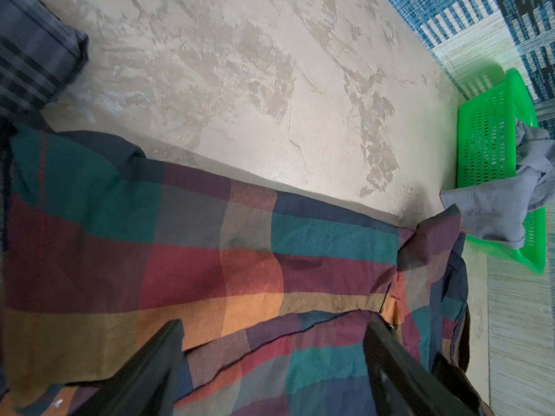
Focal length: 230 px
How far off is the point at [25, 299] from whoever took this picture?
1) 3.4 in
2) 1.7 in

1

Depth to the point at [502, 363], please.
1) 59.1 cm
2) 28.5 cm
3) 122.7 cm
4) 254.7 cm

1

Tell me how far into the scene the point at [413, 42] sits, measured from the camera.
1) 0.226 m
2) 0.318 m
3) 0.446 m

3

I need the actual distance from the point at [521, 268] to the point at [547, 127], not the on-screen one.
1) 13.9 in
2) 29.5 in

1

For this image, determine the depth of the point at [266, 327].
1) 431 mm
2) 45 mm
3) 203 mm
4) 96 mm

3

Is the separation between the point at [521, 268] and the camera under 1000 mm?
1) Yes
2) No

1

